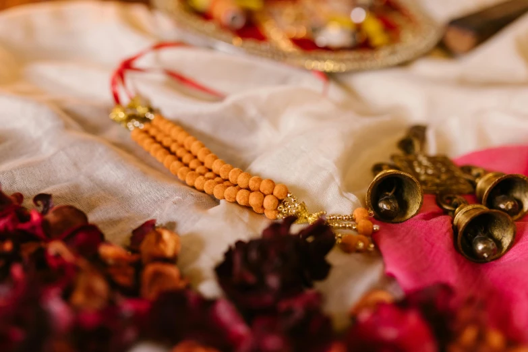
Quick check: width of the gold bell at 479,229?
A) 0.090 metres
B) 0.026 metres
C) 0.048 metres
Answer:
B)
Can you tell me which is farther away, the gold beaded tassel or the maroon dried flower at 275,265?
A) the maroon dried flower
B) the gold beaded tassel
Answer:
B)
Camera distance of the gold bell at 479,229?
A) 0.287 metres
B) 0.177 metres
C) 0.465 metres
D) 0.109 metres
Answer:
A)
